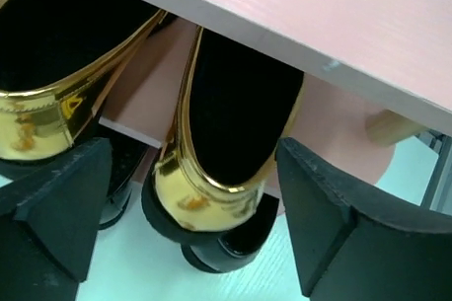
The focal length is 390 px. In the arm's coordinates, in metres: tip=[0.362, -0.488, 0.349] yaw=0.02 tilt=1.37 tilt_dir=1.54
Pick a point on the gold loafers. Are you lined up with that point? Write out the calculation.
Gold loafers: at (202, 194)
Where the gripper would land if lowered vertically: (156, 201)
Offset right in the image ≈ 0.020 m
Offset up in the image ≈ -0.002 m
Image right, in the arm's axes = (cos(yaw), sin(yaw)) = (cos(0.02), sin(0.02)) = (1.000, 0.020)
Image up, in the arm's axes = (-sin(yaw), cos(yaw)) = (-0.020, 1.000)
Move = offset right · image right + offset up · image up = 0.020 · (1.000, 0.020) + (-0.002) · (-0.020, 1.000) = (0.020, -0.002) m
Target = tip + move = (0.362, -0.488) + (0.020, -0.002) = (0.382, -0.490) m
Distance to move = √(0.020² + (-0.002)²) = 0.02010 m
Lined up (within 0.02 m)? 0.02010 ≥ 0.02, so no
